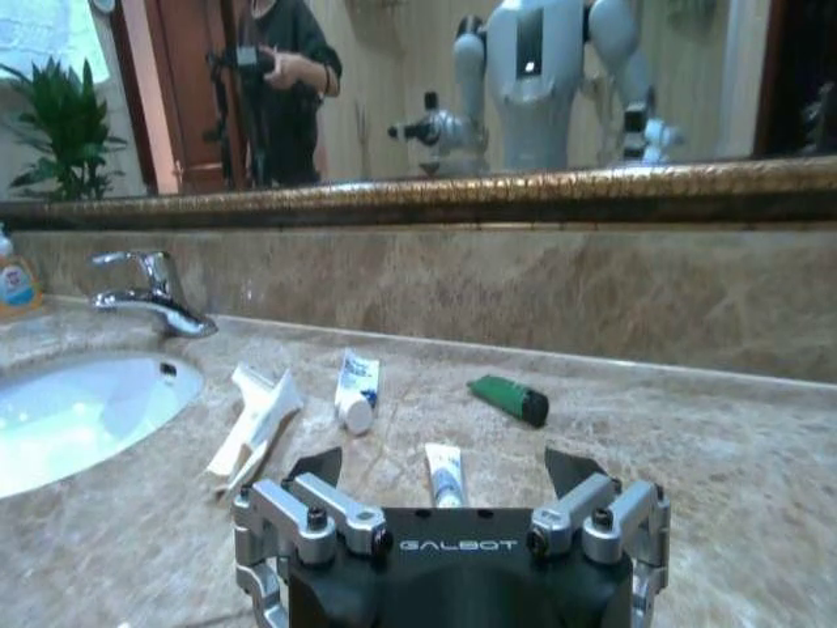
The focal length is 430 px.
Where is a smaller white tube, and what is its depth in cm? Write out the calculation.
Pixel: (445, 469)
Opposite edges: (430, 476), (462, 472)
Size in the image = sqrt((462 - 430)^2 + (476 - 472)^2) = 32 px
Actual size ≈ 2.9 cm
Distance = focal length * actual size / size in the image = 430 * 2.9 / 32 = 39.0 cm
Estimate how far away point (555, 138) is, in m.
1.263
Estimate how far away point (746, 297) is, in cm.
45.7
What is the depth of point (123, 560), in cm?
33.4
